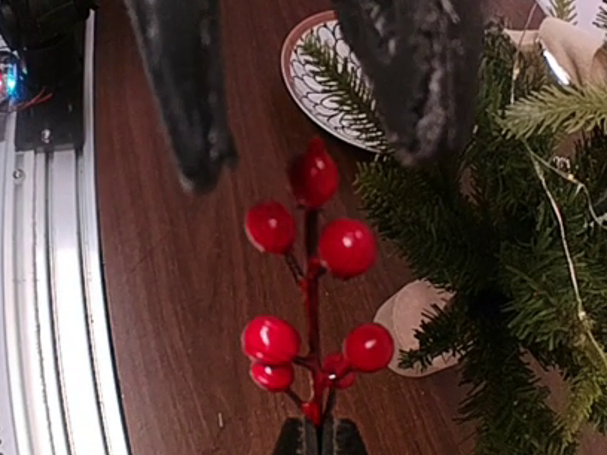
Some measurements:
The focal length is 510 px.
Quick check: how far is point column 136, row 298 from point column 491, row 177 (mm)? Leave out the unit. 312
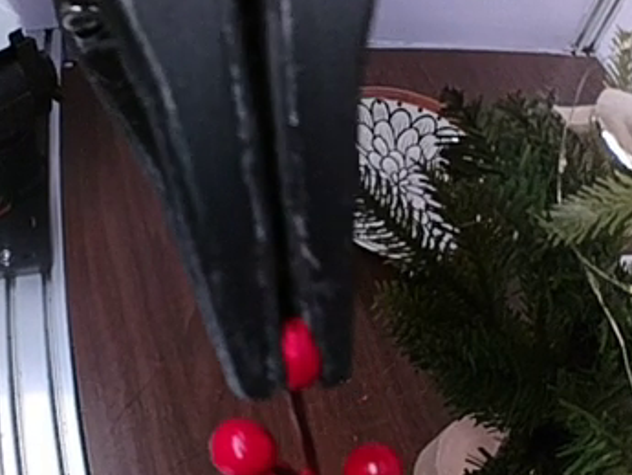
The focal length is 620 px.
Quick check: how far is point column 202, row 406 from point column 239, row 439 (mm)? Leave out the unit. 361
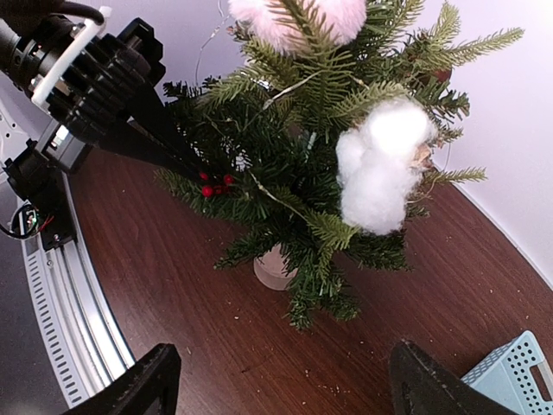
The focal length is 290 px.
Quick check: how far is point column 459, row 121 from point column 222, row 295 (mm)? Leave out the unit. 593
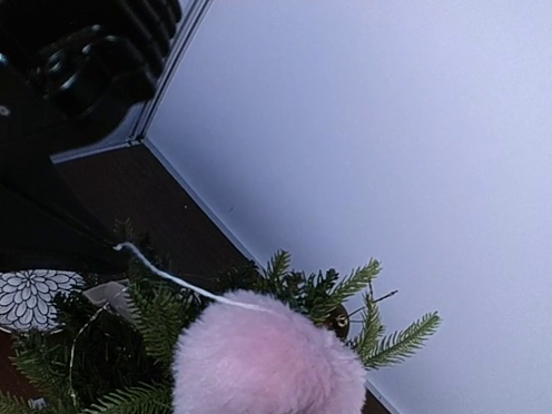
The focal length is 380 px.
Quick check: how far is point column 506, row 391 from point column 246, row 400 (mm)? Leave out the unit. 753
